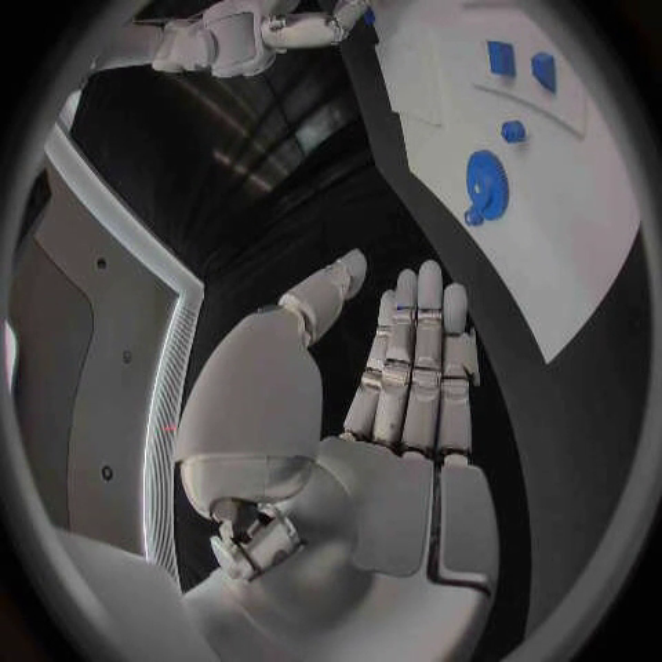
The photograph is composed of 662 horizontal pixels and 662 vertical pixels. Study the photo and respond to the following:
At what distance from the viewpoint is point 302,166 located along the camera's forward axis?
110.4 cm

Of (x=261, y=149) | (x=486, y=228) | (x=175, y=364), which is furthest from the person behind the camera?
(x=175, y=364)

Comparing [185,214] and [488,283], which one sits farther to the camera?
[185,214]

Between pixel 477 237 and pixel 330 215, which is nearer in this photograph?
pixel 477 237

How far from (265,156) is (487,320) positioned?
141.0cm

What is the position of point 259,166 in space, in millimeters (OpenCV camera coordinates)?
(-509, -930, 1065)

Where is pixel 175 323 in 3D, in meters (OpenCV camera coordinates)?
(-1.547, -0.067, 1.474)

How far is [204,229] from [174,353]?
0.98 meters

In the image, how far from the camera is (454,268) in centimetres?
31.9

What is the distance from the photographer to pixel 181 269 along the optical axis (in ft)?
5.25

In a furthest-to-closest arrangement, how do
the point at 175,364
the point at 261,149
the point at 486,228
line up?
the point at 175,364 → the point at 261,149 → the point at 486,228

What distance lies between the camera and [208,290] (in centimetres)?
175.9

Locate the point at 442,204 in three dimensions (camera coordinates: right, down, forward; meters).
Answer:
(0.190, -0.177, 0.266)

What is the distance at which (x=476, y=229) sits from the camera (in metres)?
0.19

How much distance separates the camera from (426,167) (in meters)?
0.26

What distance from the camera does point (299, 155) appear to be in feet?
3.42

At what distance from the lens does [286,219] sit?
1.37 meters

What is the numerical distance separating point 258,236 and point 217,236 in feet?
1.36

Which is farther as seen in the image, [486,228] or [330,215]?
[330,215]

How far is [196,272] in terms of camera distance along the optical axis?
175.6 centimetres

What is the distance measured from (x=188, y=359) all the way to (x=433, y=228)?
6.734 feet

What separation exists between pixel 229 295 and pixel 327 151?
1.19 m

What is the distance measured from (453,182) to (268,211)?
1.48m
